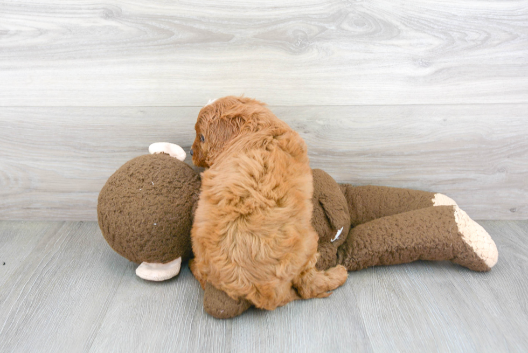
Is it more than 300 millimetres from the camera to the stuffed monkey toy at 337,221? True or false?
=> true
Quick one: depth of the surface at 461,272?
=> 539 millimetres
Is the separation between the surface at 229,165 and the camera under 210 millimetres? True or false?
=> false
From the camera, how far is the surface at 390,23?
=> 559 millimetres
